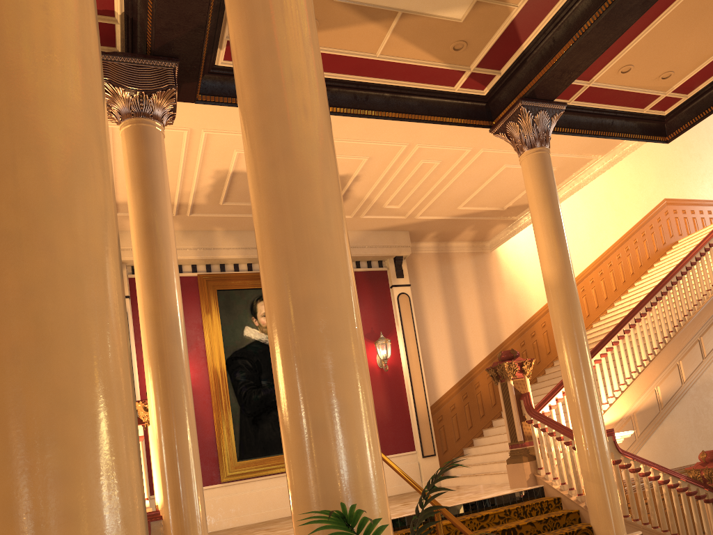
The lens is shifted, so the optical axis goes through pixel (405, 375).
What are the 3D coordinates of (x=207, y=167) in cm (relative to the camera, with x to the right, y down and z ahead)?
(-261, -273, 794)

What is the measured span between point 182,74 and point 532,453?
5.67 m

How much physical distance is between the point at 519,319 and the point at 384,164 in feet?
17.4

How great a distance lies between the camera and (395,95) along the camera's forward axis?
22.2ft

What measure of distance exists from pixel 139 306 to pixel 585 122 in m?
6.07

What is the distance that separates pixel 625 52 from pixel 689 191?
1037cm

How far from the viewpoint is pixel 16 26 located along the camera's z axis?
1.10 m

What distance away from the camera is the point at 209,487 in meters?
9.51

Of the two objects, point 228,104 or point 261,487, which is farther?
point 261,487

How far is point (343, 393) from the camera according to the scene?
2.10 meters

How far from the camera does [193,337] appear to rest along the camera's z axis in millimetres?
9854

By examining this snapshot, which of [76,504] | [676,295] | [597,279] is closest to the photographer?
[76,504]

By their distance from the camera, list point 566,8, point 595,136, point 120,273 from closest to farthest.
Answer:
point 120,273, point 566,8, point 595,136

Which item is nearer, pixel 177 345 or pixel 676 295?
pixel 177 345

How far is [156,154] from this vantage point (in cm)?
522

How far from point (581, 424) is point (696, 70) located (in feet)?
15.1

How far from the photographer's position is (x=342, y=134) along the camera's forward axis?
770cm

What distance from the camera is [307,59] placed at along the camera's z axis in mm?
2299

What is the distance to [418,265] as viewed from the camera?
12.1 m

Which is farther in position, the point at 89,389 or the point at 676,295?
the point at 676,295

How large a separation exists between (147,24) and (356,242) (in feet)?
20.1

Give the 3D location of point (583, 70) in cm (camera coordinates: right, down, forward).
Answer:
(187, -327, 648)

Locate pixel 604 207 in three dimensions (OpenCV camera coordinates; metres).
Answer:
(4.73, -4.01, 14.46)
